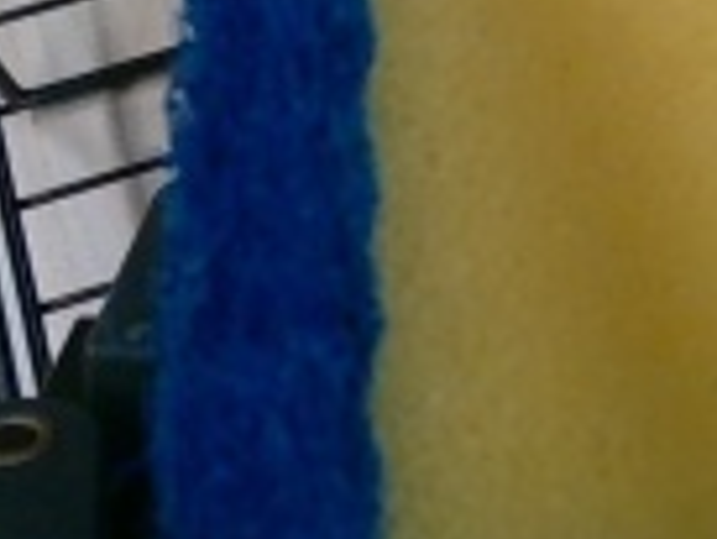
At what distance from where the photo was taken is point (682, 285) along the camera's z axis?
0.204 ft

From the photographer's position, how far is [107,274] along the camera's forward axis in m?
0.22

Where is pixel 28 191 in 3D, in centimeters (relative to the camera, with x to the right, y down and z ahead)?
(-6.5, -1.6, 22.2)

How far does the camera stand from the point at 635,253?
0.06 metres

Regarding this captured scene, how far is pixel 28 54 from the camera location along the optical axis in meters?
0.23

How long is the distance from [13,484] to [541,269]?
0.04m

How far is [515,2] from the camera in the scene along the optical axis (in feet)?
0.21

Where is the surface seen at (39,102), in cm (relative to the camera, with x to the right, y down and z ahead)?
(-6.4, -3.4, 22.5)

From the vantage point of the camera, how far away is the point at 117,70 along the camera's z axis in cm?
22.6

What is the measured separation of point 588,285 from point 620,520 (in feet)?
0.04

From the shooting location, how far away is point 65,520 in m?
0.07

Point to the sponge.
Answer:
[588, 65]

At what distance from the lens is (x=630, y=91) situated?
64 millimetres

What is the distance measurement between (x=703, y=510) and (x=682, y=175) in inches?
0.70
